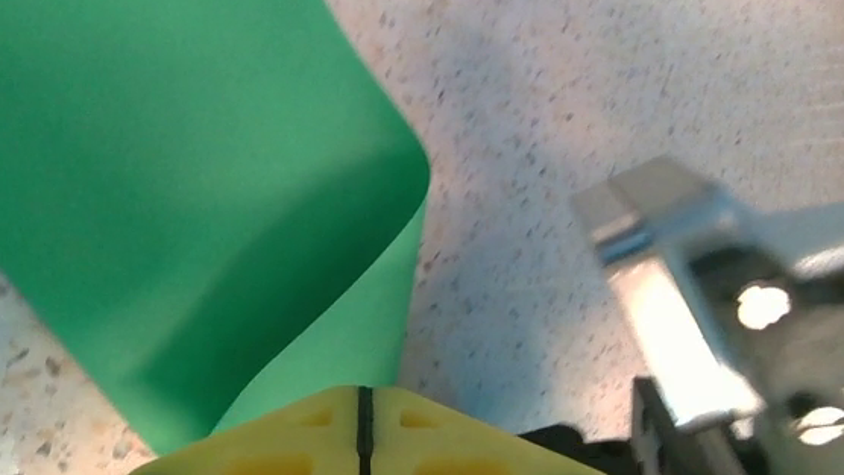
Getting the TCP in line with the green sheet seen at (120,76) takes 5.0 centimetres left and 4.1 centimetres up.
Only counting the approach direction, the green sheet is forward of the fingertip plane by 4.9 centimetres.
